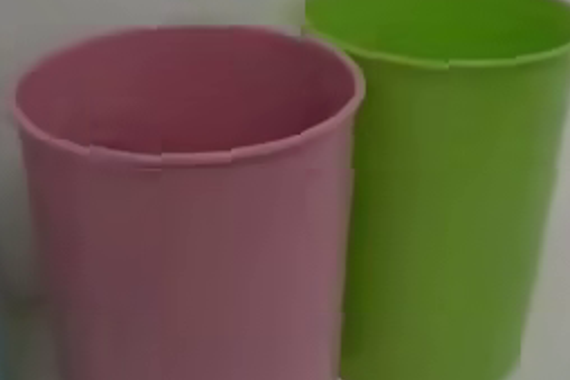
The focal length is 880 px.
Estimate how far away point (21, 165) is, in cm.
57.9
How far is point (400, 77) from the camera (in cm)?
43.8
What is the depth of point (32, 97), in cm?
42.0
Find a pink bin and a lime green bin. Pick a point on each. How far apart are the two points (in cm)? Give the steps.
Pink bin: pixel (191, 237), depth ≈ 36.1 cm
Lime green bin: pixel (458, 136), depth ≈ 44.9 cm
Gap across the image ≈ 13.6 cm
Depth gap = 44.9 - 36.1 = 8.8 cm
Straight-line distance = √(gap across the image² + depth gap²) = √(13.6² + 8.8²) = 16.2 cm
